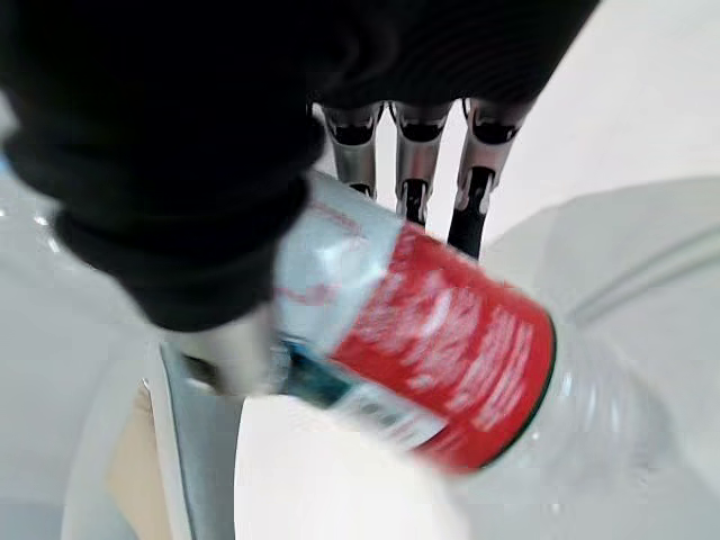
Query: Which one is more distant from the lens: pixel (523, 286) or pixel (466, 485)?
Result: pixel (523, 286)
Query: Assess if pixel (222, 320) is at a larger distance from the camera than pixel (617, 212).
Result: no
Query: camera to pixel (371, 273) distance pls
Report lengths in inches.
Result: 3.2
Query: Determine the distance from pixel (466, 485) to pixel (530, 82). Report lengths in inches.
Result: 6.1
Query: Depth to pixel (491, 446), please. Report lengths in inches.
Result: 3.5
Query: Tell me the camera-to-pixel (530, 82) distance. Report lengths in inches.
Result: 2.5
